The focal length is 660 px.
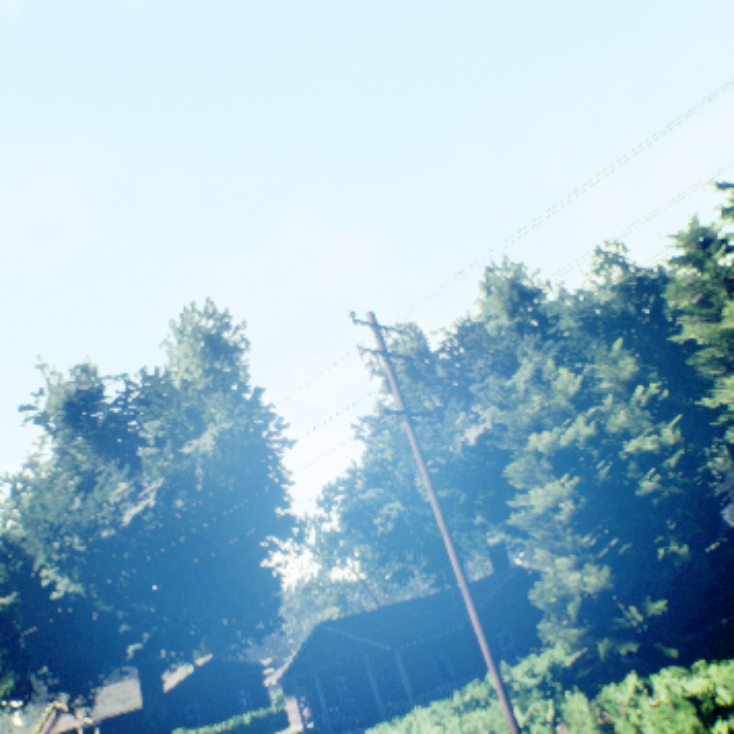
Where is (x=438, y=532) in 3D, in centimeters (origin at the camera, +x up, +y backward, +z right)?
(-1197, -4616, 488)

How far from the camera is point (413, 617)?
35.2 metres

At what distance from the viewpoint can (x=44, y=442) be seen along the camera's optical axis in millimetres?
37770

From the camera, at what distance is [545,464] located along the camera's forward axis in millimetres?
27079

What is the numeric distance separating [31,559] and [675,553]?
3101 centimetres

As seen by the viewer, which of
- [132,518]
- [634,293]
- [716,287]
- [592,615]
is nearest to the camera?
[592,615]

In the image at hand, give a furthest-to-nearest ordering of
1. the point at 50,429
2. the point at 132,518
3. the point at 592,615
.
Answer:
the point at 50,429, the point at 132,518, the point at 592,615

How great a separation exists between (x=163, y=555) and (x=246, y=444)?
21.1 ft

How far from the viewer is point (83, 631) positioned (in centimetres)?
2929

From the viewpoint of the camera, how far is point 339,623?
113 ft

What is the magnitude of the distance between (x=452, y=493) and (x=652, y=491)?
16.9m

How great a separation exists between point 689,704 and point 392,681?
3235 cm

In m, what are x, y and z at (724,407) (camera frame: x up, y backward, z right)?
(-4.76, -72.09, 37.30)

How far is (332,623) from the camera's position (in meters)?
34.6

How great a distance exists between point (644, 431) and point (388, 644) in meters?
17.2

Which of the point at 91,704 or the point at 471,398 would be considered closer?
the point at 91,704

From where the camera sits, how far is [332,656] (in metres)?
34.6

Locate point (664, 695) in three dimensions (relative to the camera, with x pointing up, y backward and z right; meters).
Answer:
(-6.49, -12.82, 5.77)

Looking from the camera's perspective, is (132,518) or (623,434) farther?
(623,434)

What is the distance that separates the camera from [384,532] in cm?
5033

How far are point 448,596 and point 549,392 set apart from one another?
15.3m

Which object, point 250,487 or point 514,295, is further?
point 514,295

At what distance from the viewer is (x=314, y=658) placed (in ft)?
118
